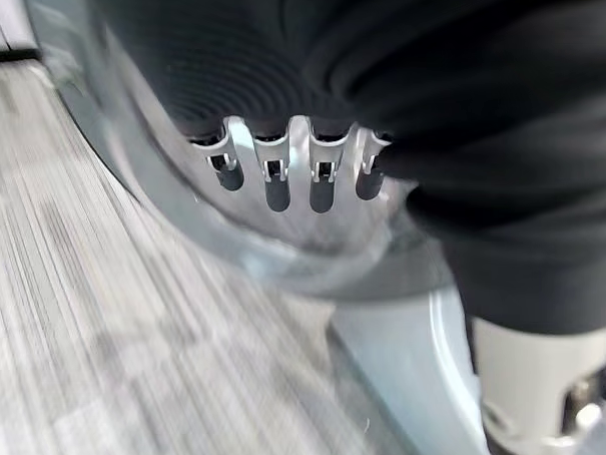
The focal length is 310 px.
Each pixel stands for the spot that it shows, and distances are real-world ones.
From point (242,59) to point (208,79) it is 1 cm.
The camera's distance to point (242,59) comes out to 7 cm.
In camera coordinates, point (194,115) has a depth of 9 cm.
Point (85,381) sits 44 cm from the camera.
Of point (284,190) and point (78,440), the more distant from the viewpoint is point (78,440).
